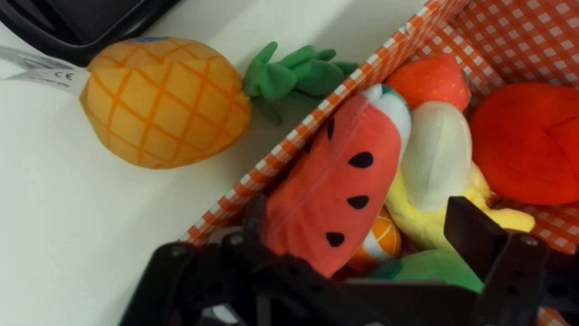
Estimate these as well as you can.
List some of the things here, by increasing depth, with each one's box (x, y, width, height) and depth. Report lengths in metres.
- plush watermelon slice: [262, 85, 149, 191]; 0.156 m
- plush banana: [384, 102, 151, 147]; 0.175 m
- orange plush fruit: [81, 38, 169, 131]; 0.175 m
- green plush toy: [368, 249, 115, 44]; 0.185 m
- red plush tomato: [470, 82, 109, 123]; 0.188 m
- orange plush fruit: [385, 54, 85, 57]; 0.199 m
- green plush toy: [243, 42, 115, 83]; 0.204 m
- orange plush fruit: [347, 207, 54, 66]; 0.218 m
- red checkered box: [182, 0, 397, 253]; 0.227 m
- black plastic tray: [0, 0, 179, 67]; 0.248 m

